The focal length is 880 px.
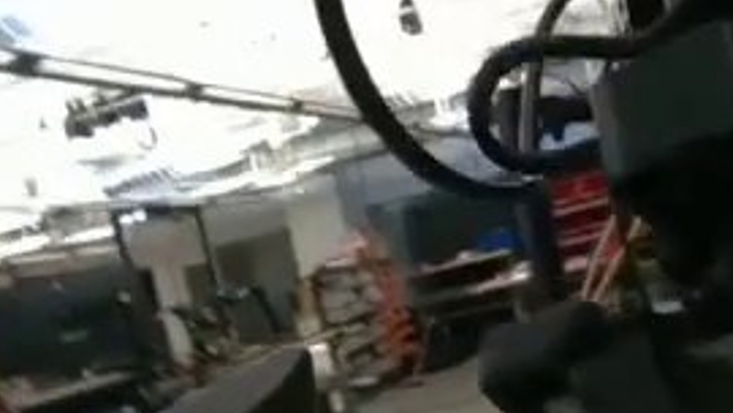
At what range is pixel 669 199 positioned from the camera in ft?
0.76

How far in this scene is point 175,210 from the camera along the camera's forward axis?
537.9 cm

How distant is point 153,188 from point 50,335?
4.859ft

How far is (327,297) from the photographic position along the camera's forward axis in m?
5.42

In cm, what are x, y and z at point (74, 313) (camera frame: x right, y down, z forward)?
(-126.3, 47.9, 411.8)

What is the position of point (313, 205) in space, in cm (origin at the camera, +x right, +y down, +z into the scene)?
(-29.8, -0.5, 551.6)

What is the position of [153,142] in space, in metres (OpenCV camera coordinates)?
(-1.212, -0.368, 5.416)

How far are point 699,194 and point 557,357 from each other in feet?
0.20

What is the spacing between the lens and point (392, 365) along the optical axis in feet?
17.79

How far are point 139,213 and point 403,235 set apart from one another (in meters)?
1.55

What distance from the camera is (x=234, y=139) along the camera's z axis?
5.49 meters

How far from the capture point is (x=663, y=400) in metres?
0.23

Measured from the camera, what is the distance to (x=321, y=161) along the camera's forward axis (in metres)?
5.57

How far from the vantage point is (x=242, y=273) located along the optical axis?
537.2 centimetres

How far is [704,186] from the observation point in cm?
22.7

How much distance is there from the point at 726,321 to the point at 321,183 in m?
5.32
